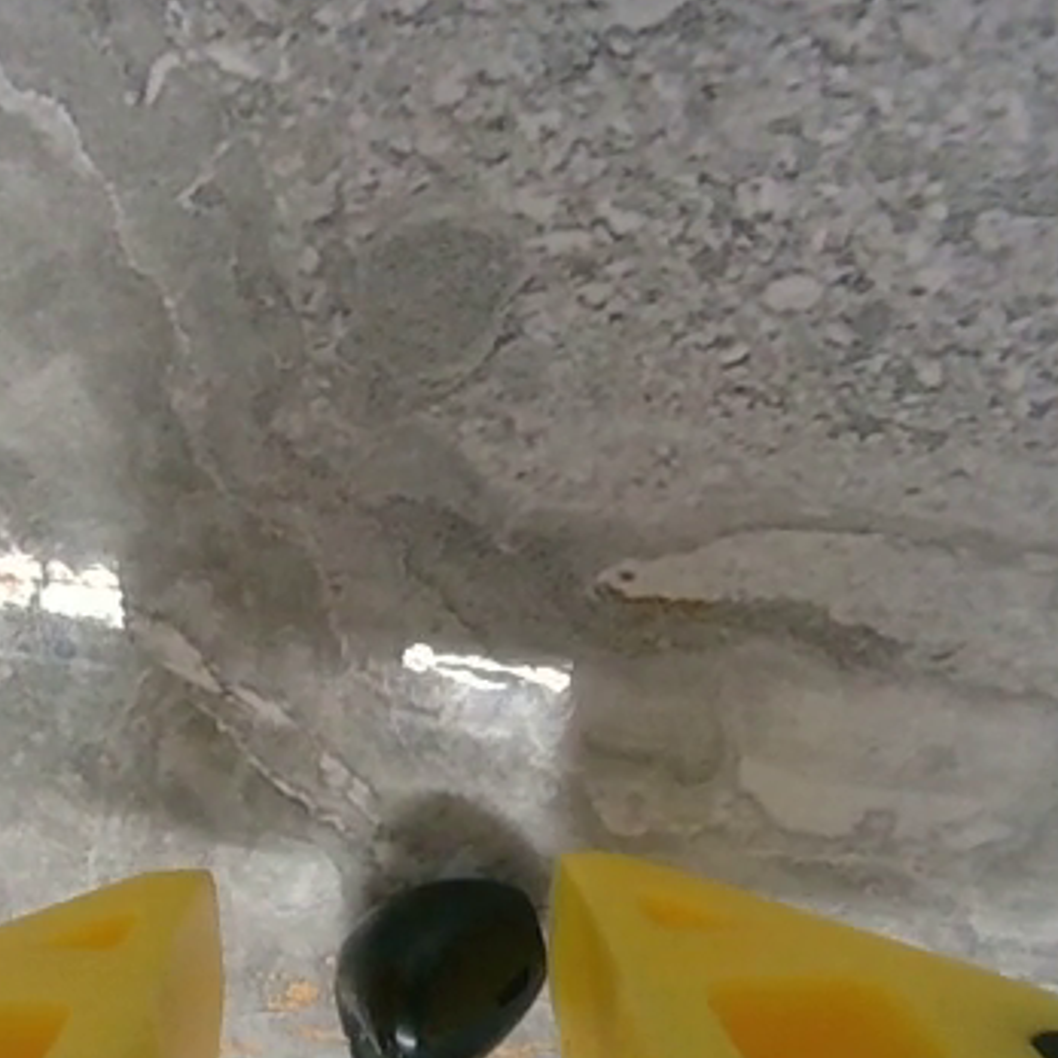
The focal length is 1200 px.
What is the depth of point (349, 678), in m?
0.093
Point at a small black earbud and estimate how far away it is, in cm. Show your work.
Pixel: (443, 968)
Endpoints: (346, 946), (494, 1047)
Size in the image = sqrt((494 - 346)^2 + (1047 - 946)^2) = 179 px
Actual size: about 1.4 cm
Distance = focal length * actual size / size in the image = 1200 * 1.4 / 179 = 9.4 cm
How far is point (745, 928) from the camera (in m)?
0.076
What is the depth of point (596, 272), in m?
0.078
